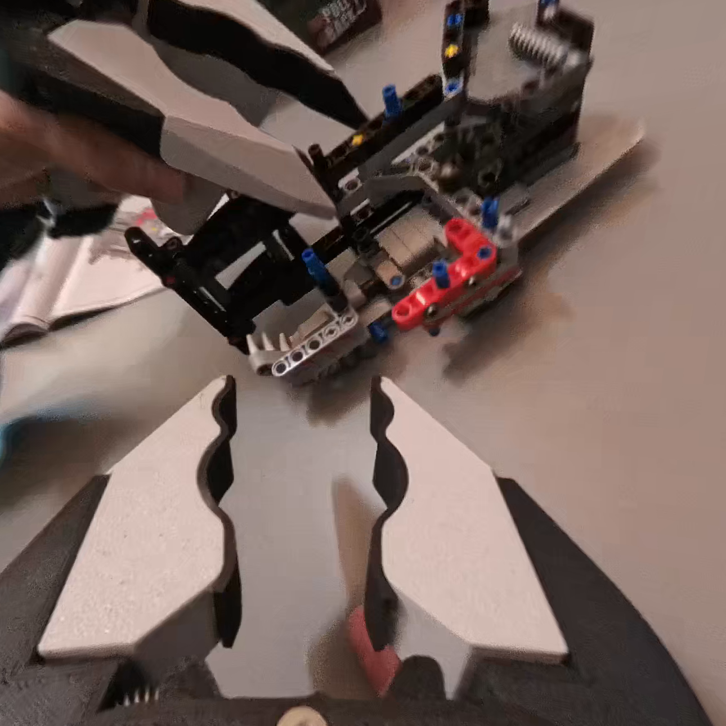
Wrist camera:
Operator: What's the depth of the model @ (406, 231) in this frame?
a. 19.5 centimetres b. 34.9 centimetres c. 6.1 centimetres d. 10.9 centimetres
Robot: a. 19.5 centimetres
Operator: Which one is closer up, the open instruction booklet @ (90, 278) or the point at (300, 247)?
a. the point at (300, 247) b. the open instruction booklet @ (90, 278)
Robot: a. the point at (300, 247)
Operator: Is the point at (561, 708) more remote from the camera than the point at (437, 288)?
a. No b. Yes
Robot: a. No
